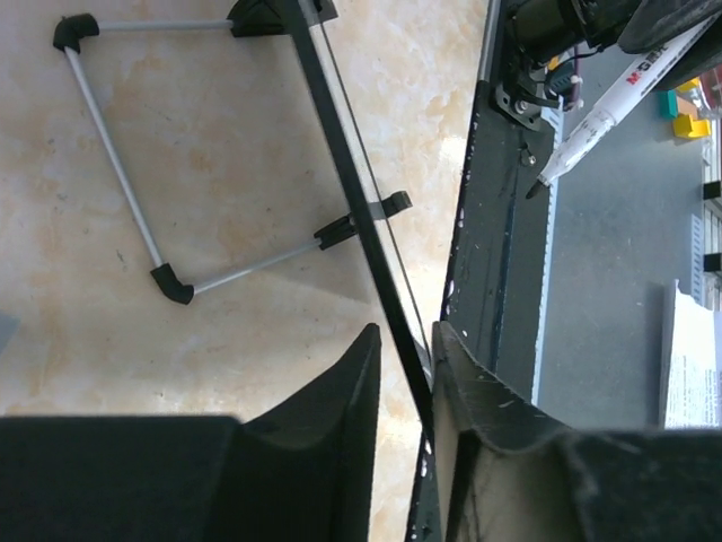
Estimate the distance between the camera and point (71, 142). No need to be exact.
0.26 m
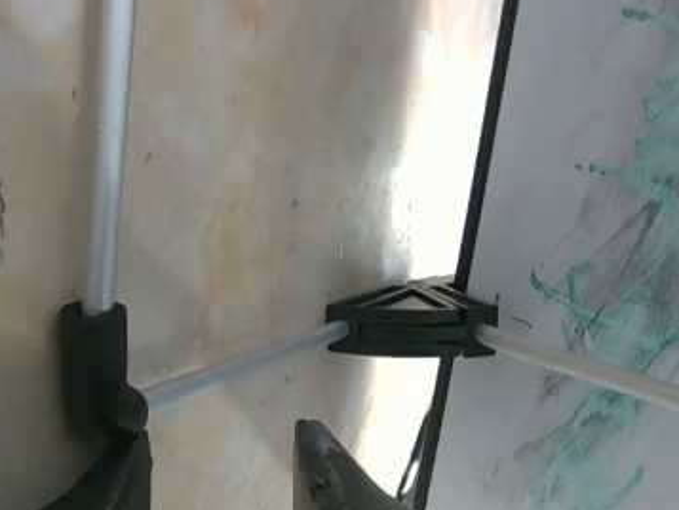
Estimate the distance between the camera and point (261, 92). No need to be exact.
0.17 m
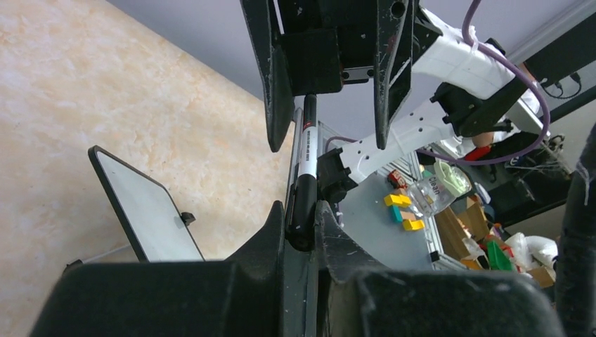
Estimate the distance between the camera and point (430, 265). No need to be exact.
0.88 m
